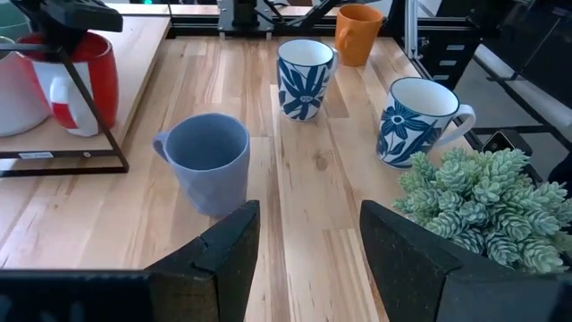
To crop the red mug at column 92, row 57 out of the photo while keeping the blue-grey mug at column 203, row 148, which edge should you trim from: top or bottom? Top.
Suppose the black-framed rack at column 27, row 155 gets nudged to the left in the picture; would it end up more centred? No.
Which way should the wrist camera pan, left or right, to bring the black-framed rack at column 27, row 155 to the middle of the image? Left.
If you swept your eyes down from the top edge of the picture, which of the blue-grey mug at column 203, row 148 or the red mug at column 92, row 57 would you come to first? The red mug.
From the camera, which is not to the left of the other, the blue-grey mug at column 203, row 148 or the red mug at column 92, row 57? The blue-grey mug.
Sweeping your eyes across from the left edge, would the red mug at column 92, row 57 be seen before or after the midpoint? Before.
